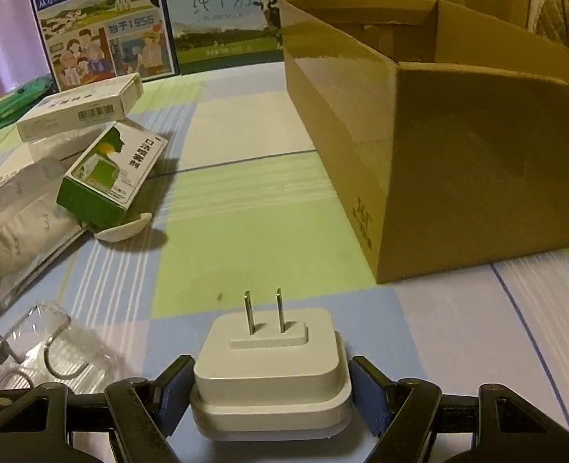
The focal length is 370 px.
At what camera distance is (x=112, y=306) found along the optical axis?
22.1 centimetres

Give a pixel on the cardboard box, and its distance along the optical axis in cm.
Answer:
(450, 135), 16.1 cm

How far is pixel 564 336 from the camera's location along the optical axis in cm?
17.6

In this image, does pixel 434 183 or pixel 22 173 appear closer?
pixel 434 183

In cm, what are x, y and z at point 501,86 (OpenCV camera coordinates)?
(10.0, -7.0, 14.6)

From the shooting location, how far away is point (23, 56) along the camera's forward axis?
3.974ft

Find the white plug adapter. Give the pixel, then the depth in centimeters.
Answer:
(271, 363), 11.6 centimeters

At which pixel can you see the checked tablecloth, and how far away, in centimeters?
[253, 206], 29.1 centimeters

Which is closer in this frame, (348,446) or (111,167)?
(348,446)

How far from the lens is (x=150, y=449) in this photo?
5.9cm

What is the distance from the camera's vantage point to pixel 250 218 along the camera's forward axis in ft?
0.92

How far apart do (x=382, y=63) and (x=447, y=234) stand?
10.4cm

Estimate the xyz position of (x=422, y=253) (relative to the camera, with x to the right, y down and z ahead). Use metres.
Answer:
(0.080, 0.011, 0.209)

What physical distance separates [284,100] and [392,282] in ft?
1.01

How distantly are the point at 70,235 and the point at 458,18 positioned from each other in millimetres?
472

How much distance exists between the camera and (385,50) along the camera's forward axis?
0.44 m

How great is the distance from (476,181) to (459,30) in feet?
1.04

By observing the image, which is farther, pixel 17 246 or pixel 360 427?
pixel 17 246

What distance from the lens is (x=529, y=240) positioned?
21.8cm

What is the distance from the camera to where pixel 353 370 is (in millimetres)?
119
